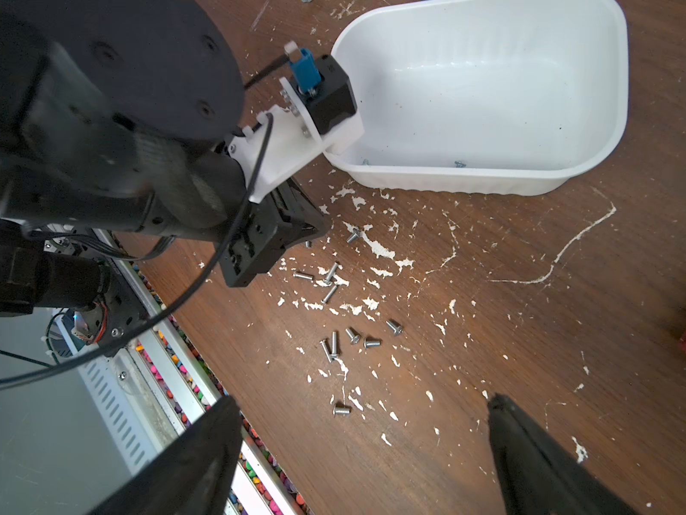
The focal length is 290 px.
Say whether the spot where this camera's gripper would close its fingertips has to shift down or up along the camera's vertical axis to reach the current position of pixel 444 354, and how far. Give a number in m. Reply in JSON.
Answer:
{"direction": "down", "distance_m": 0.035}

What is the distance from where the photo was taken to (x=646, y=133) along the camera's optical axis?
23.7 centimetres

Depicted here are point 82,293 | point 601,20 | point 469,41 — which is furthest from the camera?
point 82,293

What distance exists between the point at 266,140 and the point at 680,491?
1.199 feet

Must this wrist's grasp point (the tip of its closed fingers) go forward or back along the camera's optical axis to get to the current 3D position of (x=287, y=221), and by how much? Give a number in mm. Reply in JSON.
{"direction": "forward", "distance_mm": 103}

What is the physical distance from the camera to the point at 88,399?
0.39 meters

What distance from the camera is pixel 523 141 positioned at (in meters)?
0.27

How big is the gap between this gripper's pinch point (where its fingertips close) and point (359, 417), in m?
0.20

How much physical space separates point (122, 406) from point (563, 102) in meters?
0.57

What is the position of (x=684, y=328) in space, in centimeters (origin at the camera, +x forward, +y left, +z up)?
(20.7, -26.5, -5.1)

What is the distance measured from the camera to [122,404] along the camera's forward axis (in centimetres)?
36.6

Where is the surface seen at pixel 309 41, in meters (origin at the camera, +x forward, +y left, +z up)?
(0.384, 0.044, 0.270)

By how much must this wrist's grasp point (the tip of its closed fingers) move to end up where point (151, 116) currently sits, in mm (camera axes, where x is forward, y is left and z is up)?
(4, 71, 93)

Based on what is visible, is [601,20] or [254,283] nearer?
[601,20]

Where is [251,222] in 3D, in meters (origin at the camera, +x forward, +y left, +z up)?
(0.198, 0.061, 0.022)

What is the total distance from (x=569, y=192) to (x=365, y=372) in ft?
0.81

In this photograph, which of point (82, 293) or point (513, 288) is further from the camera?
point (82, 293)

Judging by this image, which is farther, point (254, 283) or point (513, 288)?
point (254, 283)

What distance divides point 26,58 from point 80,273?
368 millimetres

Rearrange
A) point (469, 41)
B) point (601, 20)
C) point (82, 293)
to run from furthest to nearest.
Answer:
1. point (82, 293)
2. point (469, 41)
3. point (601, 20)

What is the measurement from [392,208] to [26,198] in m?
0.26

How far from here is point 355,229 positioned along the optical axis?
309 millimetres

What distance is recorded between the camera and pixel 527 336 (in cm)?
24.2

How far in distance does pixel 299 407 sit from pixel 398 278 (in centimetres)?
15.7

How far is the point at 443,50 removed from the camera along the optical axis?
0.29 m

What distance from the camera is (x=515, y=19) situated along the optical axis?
0.25 m

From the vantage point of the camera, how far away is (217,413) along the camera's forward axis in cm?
9.1
